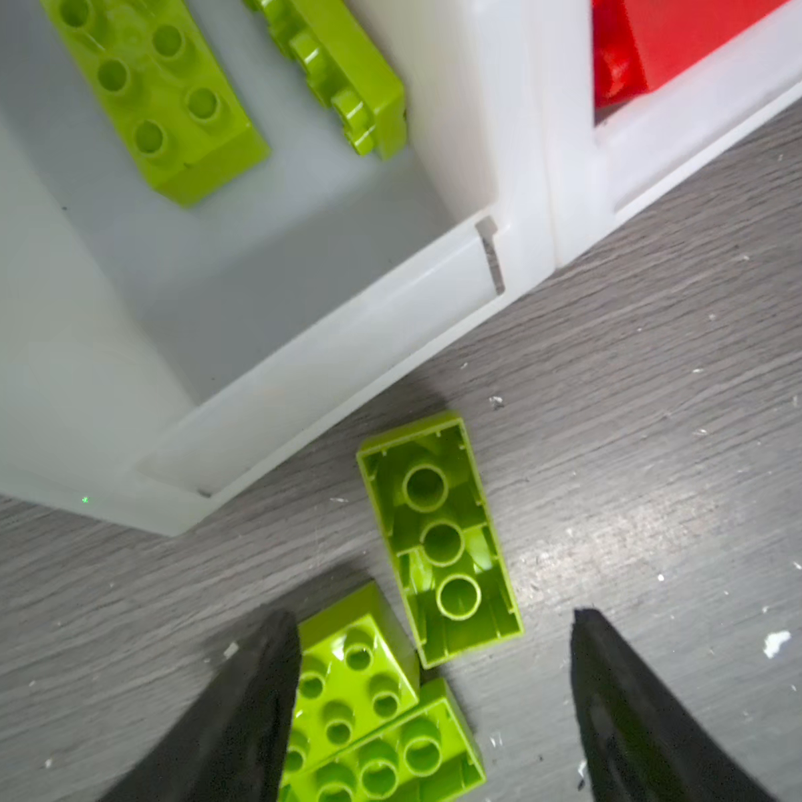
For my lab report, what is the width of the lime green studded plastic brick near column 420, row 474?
3.1 cm
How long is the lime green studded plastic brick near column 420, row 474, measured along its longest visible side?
6.6 cm
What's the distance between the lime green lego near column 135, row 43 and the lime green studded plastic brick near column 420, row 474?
13.2 cm
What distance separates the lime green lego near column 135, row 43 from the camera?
11.6 cm
